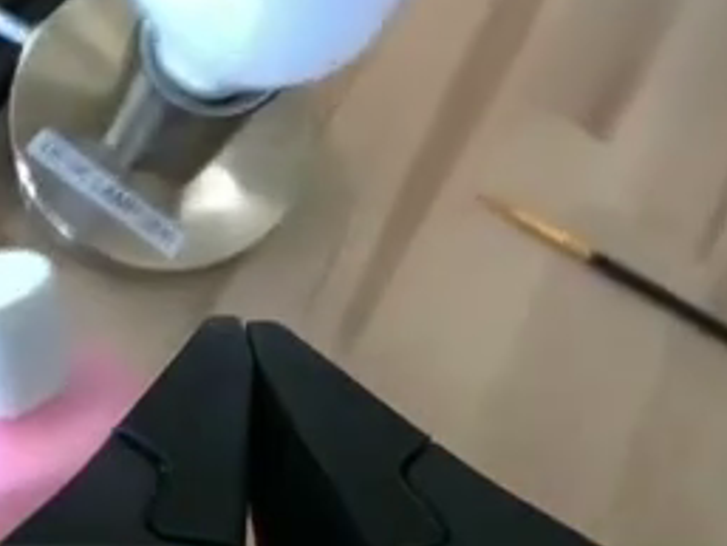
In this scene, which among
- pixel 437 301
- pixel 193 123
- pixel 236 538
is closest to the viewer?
pixel 236 538

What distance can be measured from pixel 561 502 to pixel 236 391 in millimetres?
242

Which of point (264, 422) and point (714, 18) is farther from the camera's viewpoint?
point (714, 18)

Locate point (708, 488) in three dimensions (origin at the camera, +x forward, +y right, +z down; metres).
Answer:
(0.322, 0.106, 0.067)

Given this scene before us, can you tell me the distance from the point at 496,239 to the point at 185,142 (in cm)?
12.4

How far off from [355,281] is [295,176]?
0.041 metres

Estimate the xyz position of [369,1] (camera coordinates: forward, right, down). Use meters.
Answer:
(0.179, 0.001, -0.053)

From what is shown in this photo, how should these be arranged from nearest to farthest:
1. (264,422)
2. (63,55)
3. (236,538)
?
(236,538) → (264,422) → (63,55)

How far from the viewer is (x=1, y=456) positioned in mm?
154

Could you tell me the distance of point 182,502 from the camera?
2.52 inches

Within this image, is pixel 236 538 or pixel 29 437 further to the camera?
pixel 29 437

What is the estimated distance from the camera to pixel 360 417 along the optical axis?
8.1 cm

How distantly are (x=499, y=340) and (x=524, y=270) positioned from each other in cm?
2.6

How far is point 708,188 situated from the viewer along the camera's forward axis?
35.1 centimetres

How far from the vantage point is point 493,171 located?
0.331m

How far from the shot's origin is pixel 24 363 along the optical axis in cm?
15.6

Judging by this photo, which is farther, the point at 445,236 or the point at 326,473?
the point at 445,236

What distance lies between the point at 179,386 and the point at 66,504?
23 millimetres

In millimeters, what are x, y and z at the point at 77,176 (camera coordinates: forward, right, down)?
(262, -84, -28)

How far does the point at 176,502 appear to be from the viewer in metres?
0.064

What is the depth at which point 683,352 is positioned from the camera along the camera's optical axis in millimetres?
332

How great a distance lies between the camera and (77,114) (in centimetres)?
26.5

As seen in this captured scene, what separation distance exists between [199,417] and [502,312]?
247 mm
